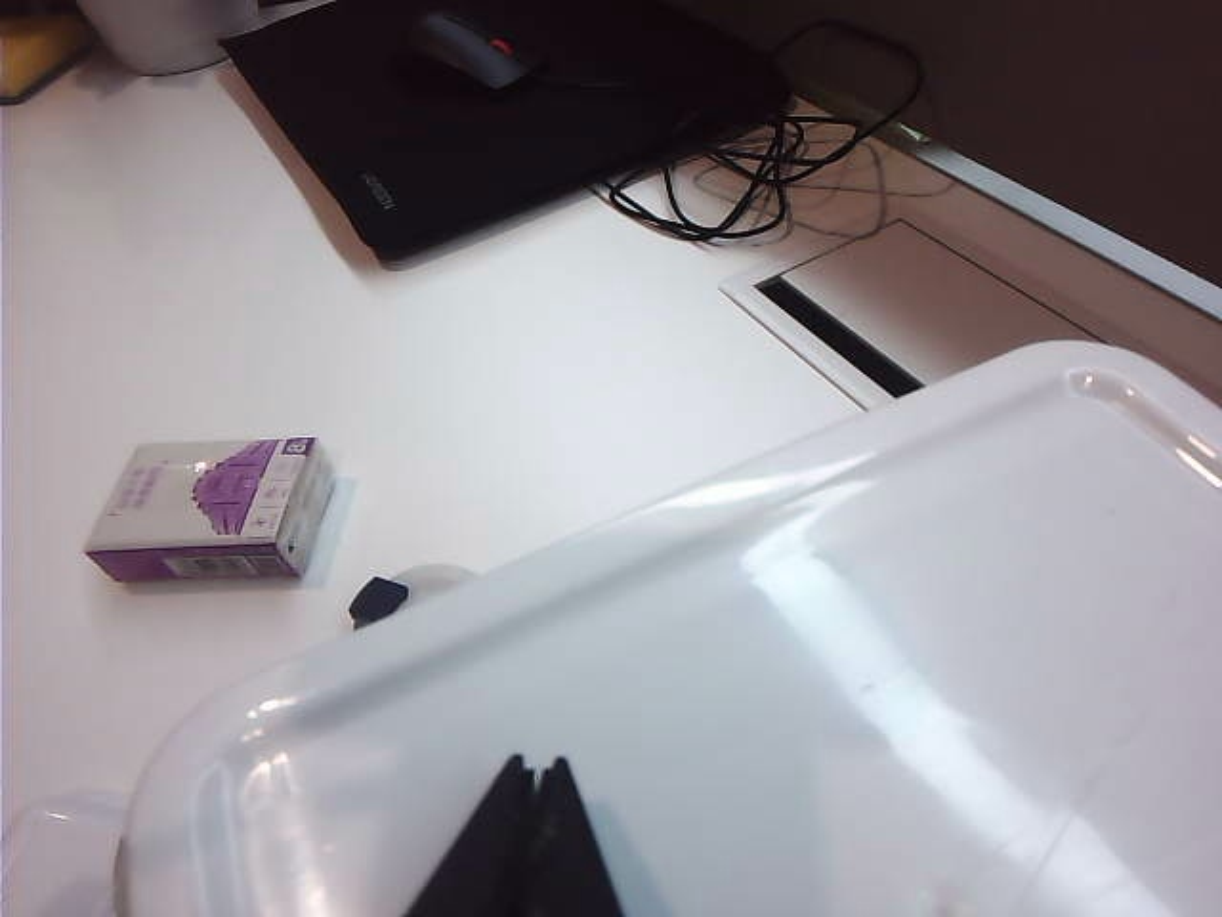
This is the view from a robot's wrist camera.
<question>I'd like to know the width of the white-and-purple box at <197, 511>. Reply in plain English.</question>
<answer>Around 5.5cm, I'd say.</answer>
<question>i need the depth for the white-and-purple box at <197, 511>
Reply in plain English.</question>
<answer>32.9cm from the camera.</answer>
